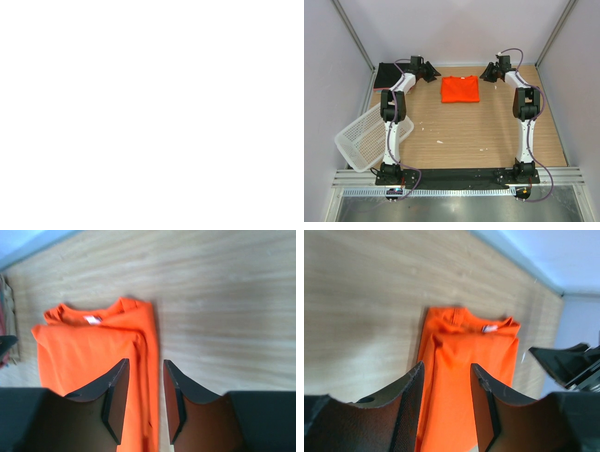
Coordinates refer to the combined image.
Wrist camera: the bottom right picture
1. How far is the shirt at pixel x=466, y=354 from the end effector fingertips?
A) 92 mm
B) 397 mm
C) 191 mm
A) 92 mm
